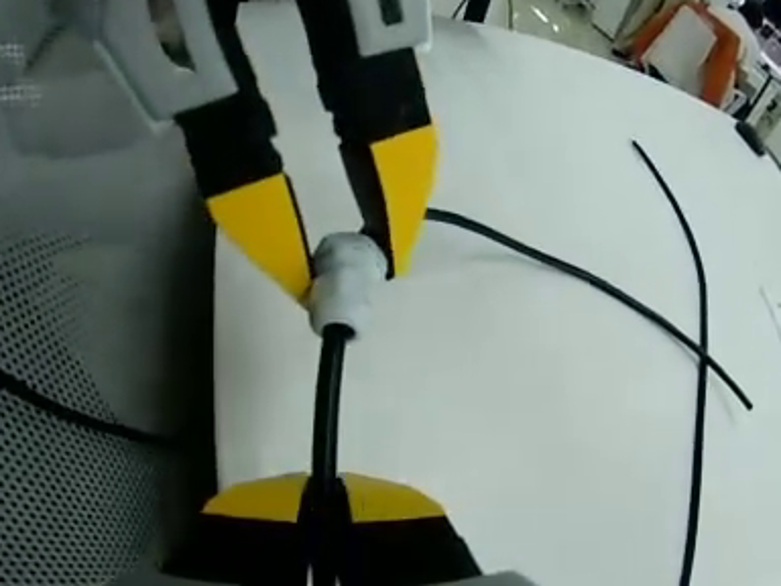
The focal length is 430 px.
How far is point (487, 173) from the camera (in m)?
0.310
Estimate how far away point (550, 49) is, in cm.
49.8
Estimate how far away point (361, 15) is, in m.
0.089
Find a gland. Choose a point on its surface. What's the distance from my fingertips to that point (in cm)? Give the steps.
Where the fingertips would meet: pixel (344, 484), depth: about 12.5 cm
Gland: pixel (342, 281), depth: about 11.7 cm
Ahead = object depth - fingertip depth = 11.7 - 12.5 = -0.8 cm
Right of the fingertips: about -0.1 cm
Down from the fingertips: about -6.3 cm
Total distance = sqrt(ahead^2 + right^2 + down^2) = sqrt((-0.8)^2 + (-0.1)^2 + (-6.3)^2) = 6.4 cm
